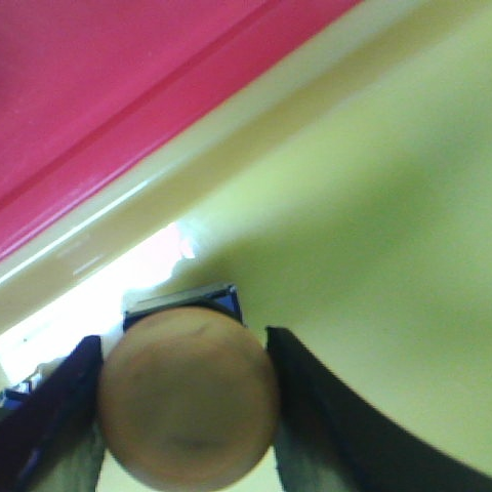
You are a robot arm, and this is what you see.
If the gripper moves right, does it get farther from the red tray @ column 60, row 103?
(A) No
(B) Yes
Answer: B
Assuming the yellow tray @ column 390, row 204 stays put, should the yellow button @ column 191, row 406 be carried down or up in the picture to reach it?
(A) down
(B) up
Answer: B
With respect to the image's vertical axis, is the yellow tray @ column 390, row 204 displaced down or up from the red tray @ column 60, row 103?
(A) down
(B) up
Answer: A
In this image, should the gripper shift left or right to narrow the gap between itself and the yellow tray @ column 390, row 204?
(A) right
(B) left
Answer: A
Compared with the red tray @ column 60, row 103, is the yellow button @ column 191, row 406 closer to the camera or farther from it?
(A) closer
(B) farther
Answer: A
